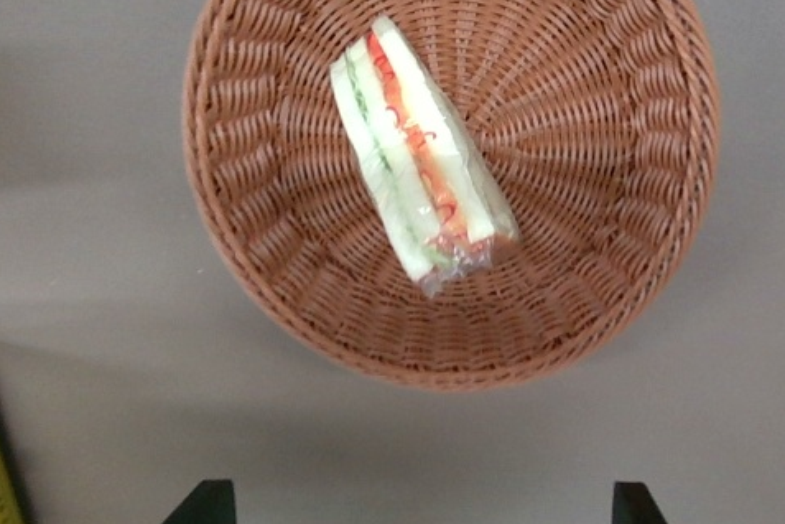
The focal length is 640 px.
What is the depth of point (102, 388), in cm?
46.6
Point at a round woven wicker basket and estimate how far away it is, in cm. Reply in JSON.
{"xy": [613, 236], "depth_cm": 40.0}
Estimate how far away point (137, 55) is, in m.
0.383
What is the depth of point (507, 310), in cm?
42.0
